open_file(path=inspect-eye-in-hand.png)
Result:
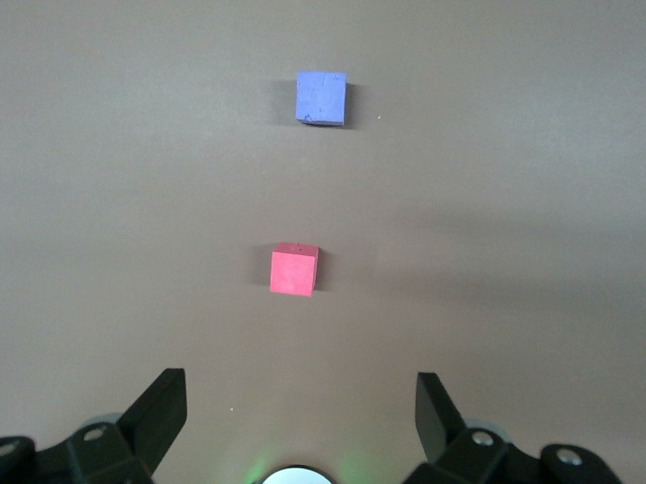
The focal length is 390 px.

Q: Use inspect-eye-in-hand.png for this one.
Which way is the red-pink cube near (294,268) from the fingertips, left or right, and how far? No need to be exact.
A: Left: 0.03 m
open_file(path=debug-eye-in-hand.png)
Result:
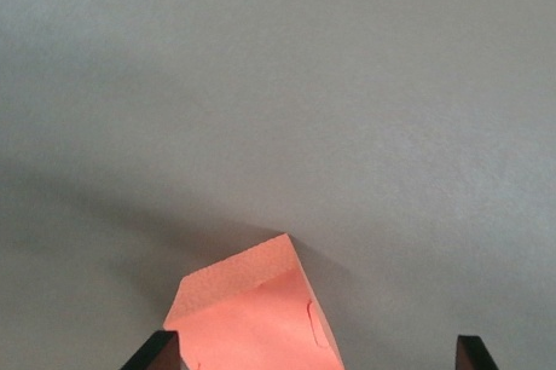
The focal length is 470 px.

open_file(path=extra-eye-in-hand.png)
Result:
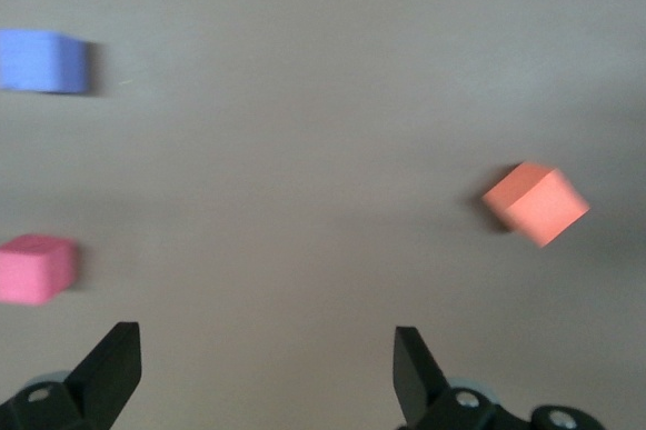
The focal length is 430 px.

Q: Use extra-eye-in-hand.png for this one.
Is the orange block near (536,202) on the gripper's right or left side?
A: Right
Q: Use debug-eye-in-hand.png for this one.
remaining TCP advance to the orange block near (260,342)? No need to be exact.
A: 0.03 m
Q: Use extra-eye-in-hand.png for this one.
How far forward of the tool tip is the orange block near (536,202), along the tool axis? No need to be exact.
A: 0.30 m
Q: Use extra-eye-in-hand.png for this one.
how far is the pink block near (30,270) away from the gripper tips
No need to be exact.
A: 0.42 m
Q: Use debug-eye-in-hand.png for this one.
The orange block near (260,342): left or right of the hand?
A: Left
